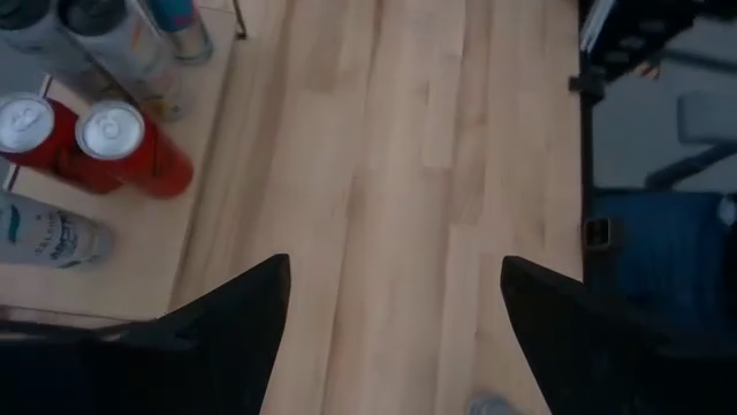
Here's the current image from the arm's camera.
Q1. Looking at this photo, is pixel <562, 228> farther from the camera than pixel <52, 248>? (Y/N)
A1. Y.

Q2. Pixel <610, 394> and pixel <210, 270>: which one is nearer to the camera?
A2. Pixel <610, 394>.

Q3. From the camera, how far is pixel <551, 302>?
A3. Roughly 8.5 centimetres.

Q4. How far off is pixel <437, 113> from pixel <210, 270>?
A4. Roughly 37.9 centimetres.

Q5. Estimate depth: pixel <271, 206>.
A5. Roughly 49.0 centimetres.

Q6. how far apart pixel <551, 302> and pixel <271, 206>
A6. Roughly 44.1 centimetres.

